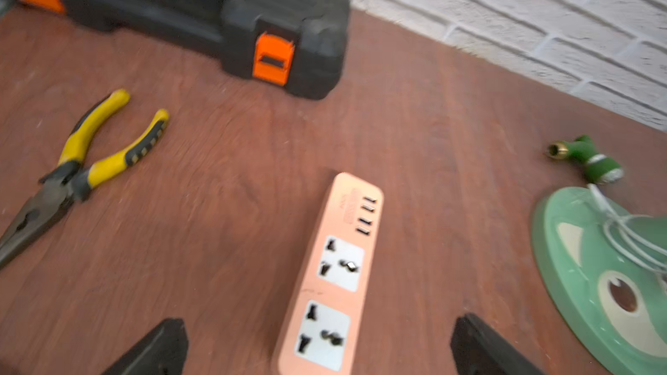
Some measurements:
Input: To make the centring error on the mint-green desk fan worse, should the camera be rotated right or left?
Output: Left
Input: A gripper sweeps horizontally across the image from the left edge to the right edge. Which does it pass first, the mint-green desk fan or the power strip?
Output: The power strip
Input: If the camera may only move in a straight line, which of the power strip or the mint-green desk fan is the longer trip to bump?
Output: The mint-green desk fan
